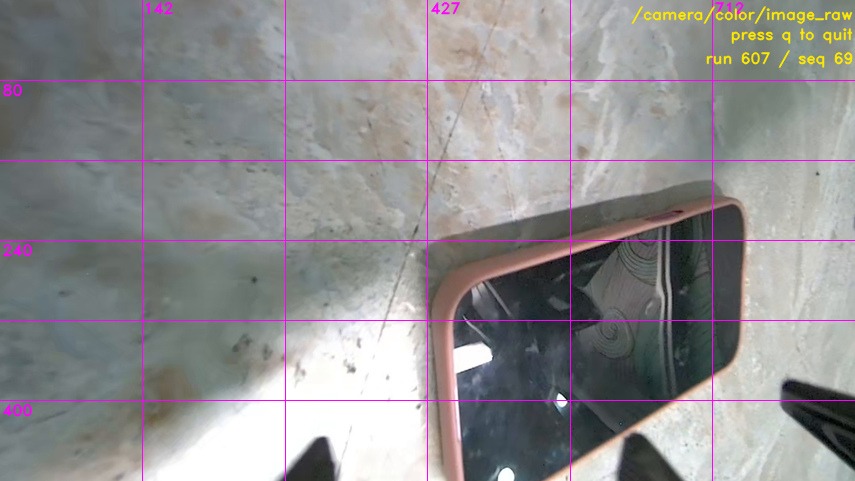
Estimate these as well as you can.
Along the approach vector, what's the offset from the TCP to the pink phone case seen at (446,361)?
3.3 centimetres
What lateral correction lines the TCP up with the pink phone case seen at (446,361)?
Left by 0.7 centimetres
